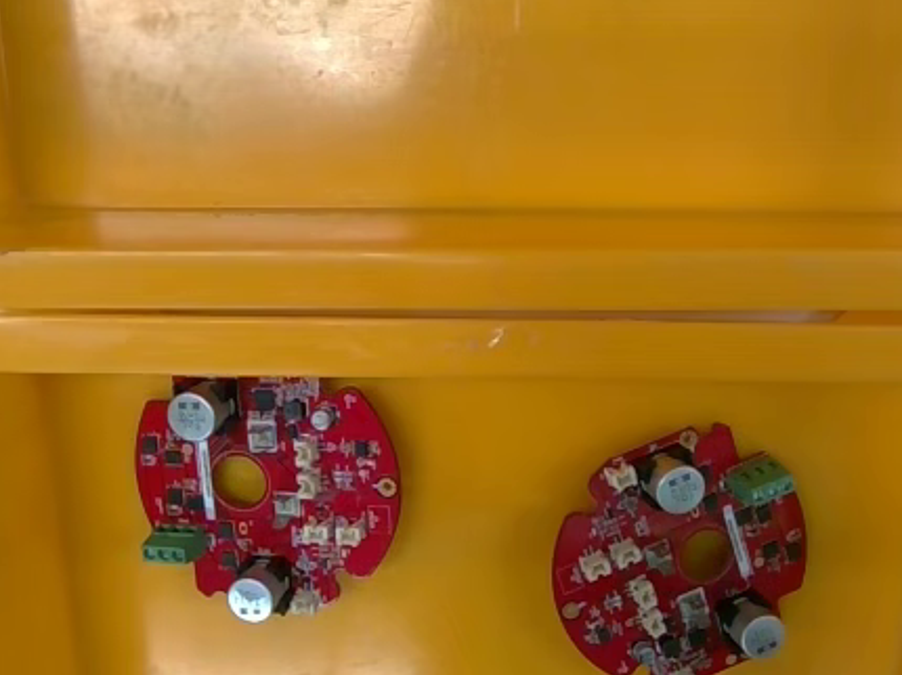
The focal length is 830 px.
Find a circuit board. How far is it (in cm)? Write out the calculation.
Position in the image: (624, 583)
Edges: (591, 662), (756, 455)
Apparent size = sqrt((756 - 591)^2 + (662 - 455)^2) = 265 px
Real size ≈ 9.0 cm
Distance from the camera = focal length * real size / apparent size = 830 * 9.0 / 265 = 28.2 cm
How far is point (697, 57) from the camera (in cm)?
24.7
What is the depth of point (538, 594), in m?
0.291
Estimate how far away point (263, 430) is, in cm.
26.5
